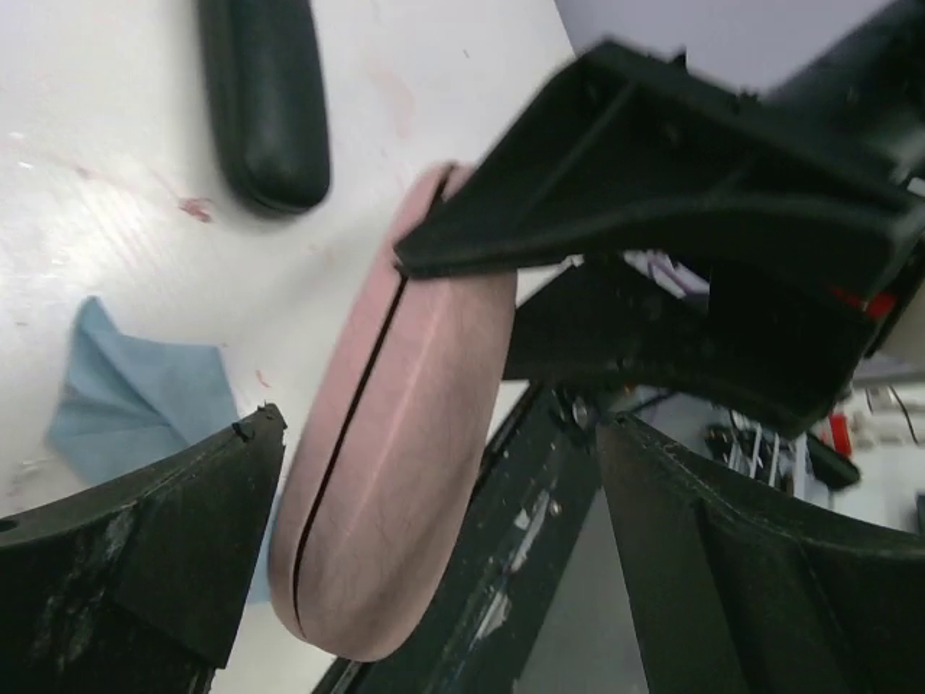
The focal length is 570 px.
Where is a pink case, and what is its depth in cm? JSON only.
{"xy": [383, 473], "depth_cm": 13.8}
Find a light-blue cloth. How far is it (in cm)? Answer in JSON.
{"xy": [142, 398], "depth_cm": 24.3}
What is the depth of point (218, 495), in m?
0.11
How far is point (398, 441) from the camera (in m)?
0.14
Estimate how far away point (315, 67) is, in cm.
31.4
